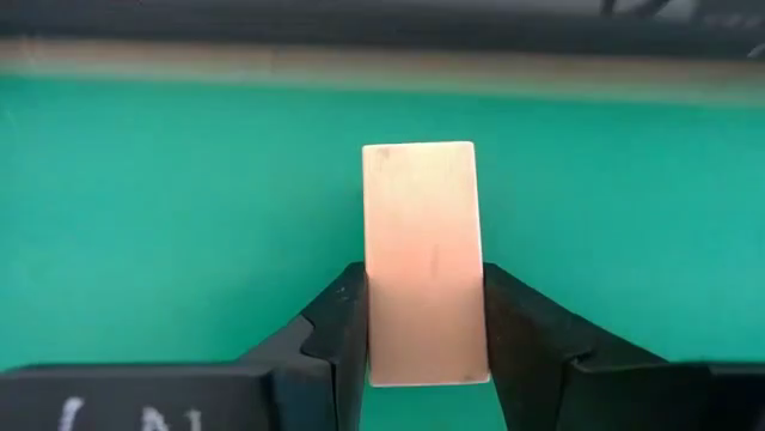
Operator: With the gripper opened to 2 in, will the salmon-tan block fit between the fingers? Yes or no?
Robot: Yes
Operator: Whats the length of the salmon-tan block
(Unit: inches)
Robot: Around 2.3 in
